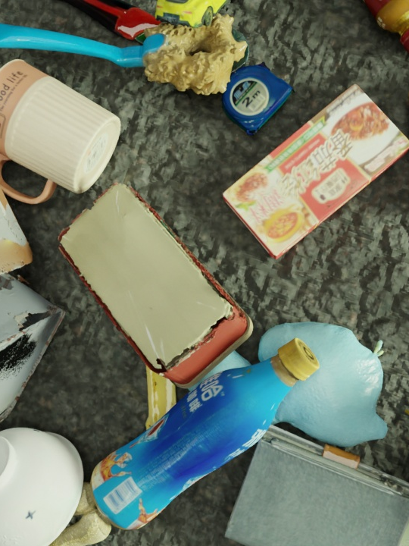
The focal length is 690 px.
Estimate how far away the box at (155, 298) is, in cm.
58.0
